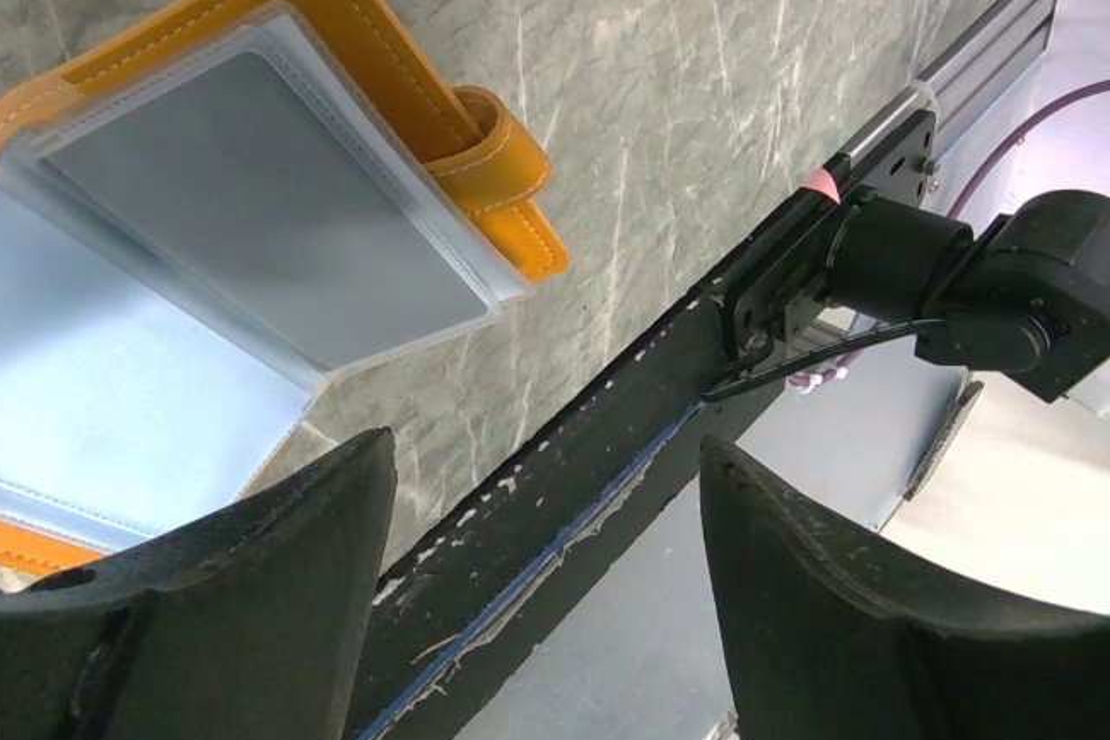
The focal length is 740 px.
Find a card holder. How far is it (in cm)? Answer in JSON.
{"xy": [181, 240], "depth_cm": 15.6}
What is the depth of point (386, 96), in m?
0.140
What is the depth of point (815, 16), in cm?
32.1
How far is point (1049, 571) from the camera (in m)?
1.094
